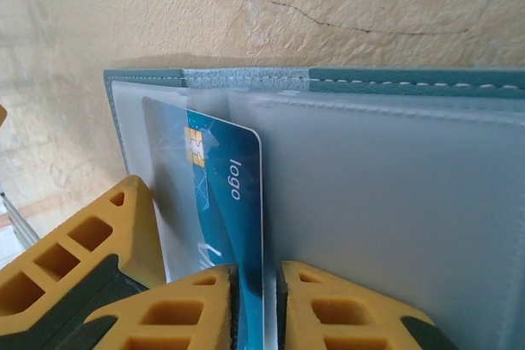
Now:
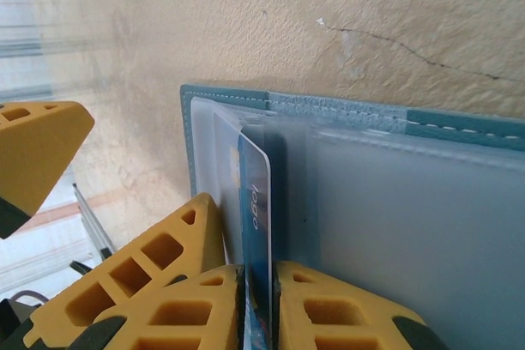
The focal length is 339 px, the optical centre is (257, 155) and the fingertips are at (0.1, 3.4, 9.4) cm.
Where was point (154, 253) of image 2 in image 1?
[83, 237]
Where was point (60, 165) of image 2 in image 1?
out of view
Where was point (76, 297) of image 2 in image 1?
out of view
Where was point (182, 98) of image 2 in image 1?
[106, 83]
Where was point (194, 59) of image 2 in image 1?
[116, 40]
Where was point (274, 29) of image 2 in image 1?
[188, 3]
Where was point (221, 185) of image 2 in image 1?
[155, 167]
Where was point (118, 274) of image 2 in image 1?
[44, 260]
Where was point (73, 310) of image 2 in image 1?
out of view
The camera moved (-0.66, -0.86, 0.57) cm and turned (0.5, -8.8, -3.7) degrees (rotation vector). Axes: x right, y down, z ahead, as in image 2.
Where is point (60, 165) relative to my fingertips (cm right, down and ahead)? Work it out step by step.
Same point in image 1: out of view, so can't triangulate
Estimated depth ≈ 17.9 cm
Right of the camera = (x - centre x) × depth / focal length = (60 - 257) × 17.9 / 339 = -10.4 cm
Down from the camera = (y - centre y) × depth / focal length = (165 - 155) × 17.9 / 339 = 0.5 cm
From the fingertips = (right, down, depth) - fingertips = (-10.4, 0.5, 17.9) - (0.1, 3.4, 9.4) = (-10.5, -2.9, 8.5) cm
Would closing now pinch that exact spot? no
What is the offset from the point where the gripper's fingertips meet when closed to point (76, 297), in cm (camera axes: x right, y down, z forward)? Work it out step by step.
Same point in image 1: out of view, so can't triangulate
Estimated depth ≈ 8.9 cm
Right of the camera = (x - centre x) × depth / focal length = (76 - 257) × 8.9 / 339 = -4.8 cm
Down from the camera = (y - centre y) × depth / focal length = (297 - 155) × 8.9 / 339 = 3.7 cm
From the fingertips = (right, down, depth) - fingertips = (-4.8, 3.7, 8.9) - (0.1, 3.4, 9.4) = (-4.9, 0.3, -0.5) cm
Would closing now pinch that exact spot? maybe
